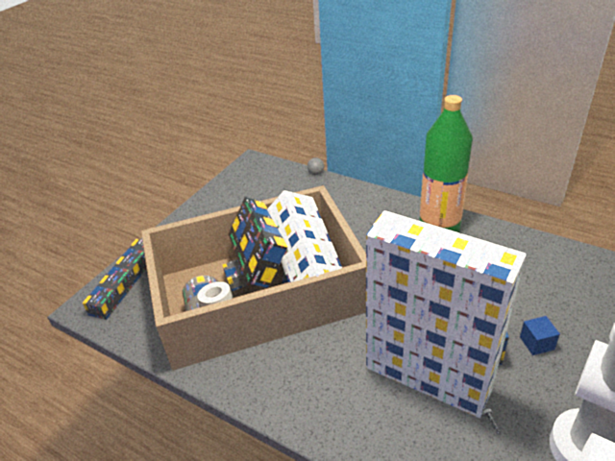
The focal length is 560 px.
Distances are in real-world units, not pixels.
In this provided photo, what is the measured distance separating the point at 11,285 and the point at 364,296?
1.708 metres

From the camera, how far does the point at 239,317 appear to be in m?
0.959

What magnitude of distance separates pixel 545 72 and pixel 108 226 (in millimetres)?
1854

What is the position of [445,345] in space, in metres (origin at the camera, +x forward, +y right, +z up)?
(0.819, 0.201, -0.168)

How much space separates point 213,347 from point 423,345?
1.205ft

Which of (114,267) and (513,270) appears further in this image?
(114,267)

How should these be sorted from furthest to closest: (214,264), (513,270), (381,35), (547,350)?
(381,35), (214,264), (547,350), (513,270)

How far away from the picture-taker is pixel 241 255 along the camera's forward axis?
1.044 m

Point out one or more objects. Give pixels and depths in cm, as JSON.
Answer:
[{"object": "bottle", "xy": [446, 168], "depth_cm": 107.8}, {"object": "box", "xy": [257, 242], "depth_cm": 99.6}]

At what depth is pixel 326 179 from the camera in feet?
4.604

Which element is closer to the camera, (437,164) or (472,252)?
(472,252)

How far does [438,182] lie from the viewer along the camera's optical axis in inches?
43.49

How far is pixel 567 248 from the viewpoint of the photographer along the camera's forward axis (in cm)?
115.7

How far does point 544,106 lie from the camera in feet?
6.909

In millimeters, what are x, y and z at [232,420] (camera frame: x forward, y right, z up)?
(917, -123, -310)

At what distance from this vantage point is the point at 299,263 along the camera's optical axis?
1012 millimetres

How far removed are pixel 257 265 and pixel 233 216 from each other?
193 mm

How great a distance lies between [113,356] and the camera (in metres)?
1.038
